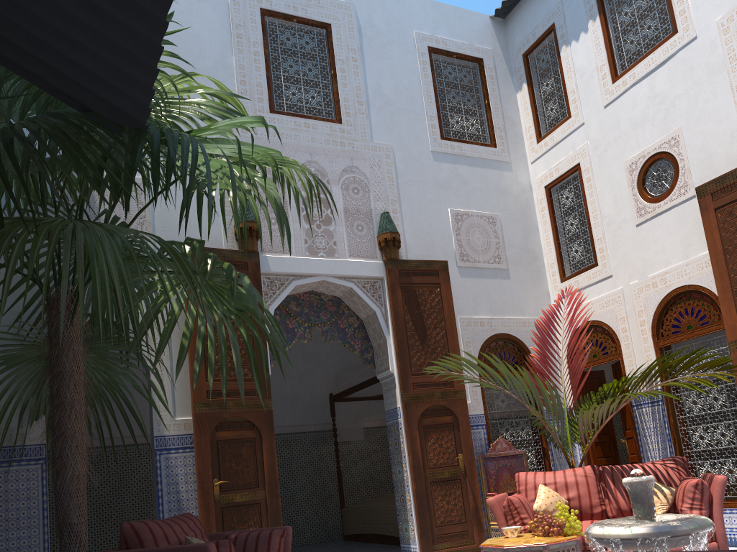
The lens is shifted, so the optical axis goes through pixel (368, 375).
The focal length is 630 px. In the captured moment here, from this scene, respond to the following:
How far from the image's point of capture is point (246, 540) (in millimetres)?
3297

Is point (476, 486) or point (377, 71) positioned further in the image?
point (377, 71)

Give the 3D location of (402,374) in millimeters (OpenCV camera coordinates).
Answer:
(275, -5, 5079)

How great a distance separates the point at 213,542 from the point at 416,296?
3003mm

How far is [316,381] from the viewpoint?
783cm

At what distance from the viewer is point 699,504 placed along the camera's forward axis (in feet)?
11.6

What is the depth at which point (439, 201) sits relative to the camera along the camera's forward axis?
5.69 m

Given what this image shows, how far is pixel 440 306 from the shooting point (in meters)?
5.33

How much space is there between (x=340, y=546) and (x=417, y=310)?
2.87 metres

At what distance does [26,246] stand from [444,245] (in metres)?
3.29

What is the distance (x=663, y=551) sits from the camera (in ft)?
6.87

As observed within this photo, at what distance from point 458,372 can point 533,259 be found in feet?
5.14

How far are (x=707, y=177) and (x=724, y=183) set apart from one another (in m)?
0.24

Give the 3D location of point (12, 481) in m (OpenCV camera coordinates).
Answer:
(-2.18, 0.65, 3.86)

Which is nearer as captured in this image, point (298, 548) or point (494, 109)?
point (494, 109)

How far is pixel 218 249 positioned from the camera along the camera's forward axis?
181 inches

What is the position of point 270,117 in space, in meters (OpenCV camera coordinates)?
(-0.79, -2.10, 5.12)

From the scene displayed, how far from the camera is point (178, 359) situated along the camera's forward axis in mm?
3782

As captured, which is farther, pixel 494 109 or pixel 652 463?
pixel 494 109

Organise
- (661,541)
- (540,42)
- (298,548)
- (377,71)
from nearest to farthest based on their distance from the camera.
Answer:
(661,541) → (377,71) → (540,42) → (298,548)

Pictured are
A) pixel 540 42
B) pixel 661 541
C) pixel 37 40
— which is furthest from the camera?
pixel 540 42

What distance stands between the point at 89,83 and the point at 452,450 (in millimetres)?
3713

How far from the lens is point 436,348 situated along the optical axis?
5.24 metres
